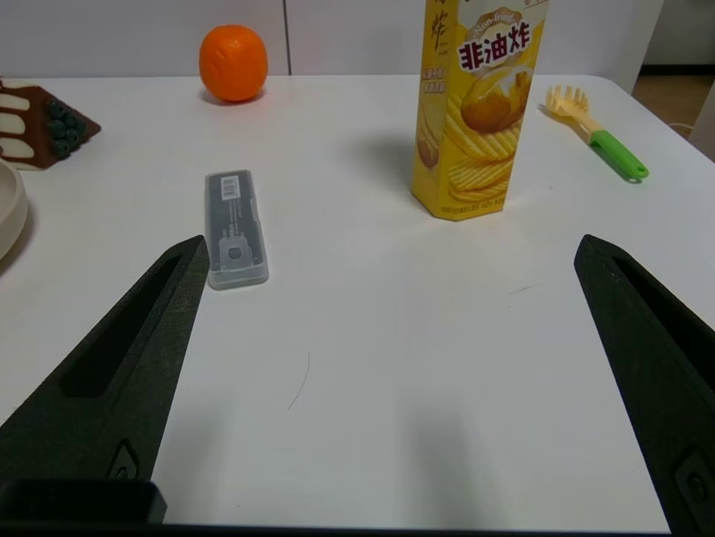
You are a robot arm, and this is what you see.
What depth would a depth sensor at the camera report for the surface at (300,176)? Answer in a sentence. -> It's about 39.5 centimeters away.
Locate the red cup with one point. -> This image doesn't seem to have a red cup in it.
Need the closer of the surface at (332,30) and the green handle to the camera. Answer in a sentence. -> It's the green handle.
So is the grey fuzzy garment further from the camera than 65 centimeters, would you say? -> I can't answer that: there isn't a grey fuzzy garment in the photo.
